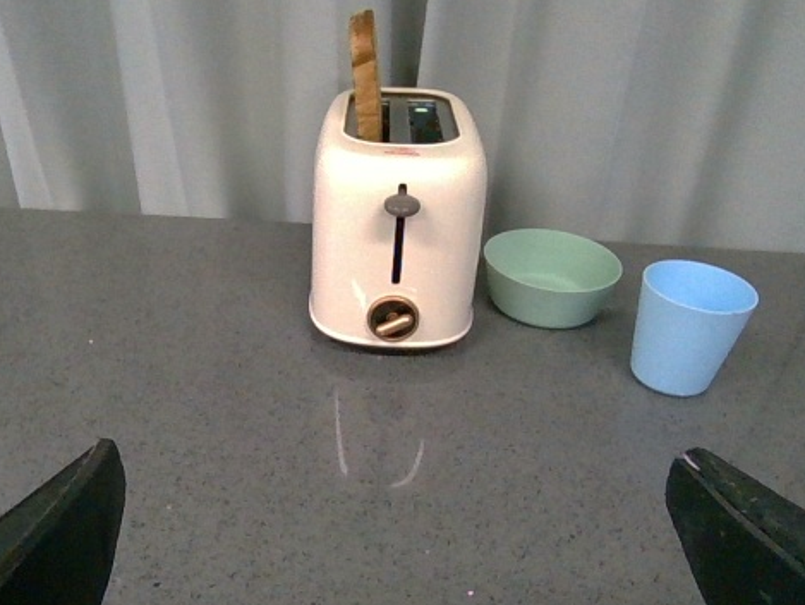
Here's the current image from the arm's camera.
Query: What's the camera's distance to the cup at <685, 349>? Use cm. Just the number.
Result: 49.1
